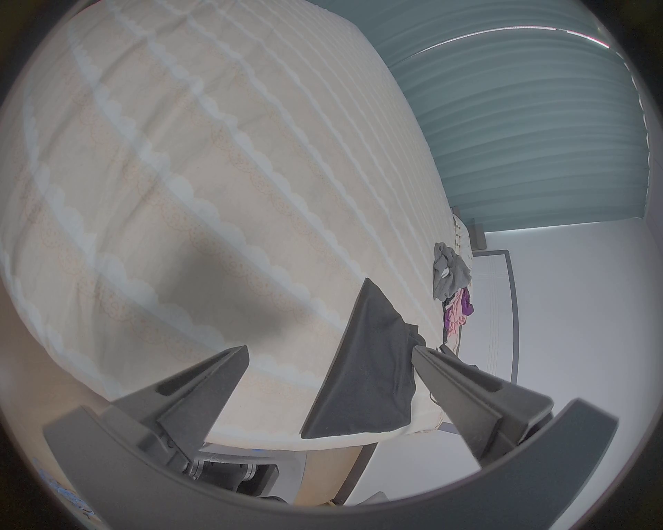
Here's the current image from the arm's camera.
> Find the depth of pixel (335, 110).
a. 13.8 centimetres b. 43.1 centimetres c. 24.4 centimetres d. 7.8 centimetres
c.
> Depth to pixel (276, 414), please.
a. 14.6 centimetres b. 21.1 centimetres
a.
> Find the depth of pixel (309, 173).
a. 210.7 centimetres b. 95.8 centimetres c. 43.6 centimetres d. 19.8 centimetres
d.
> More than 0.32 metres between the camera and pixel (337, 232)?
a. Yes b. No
b.
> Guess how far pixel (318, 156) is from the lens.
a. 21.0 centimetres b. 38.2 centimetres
a.
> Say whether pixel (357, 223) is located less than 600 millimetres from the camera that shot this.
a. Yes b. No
a.
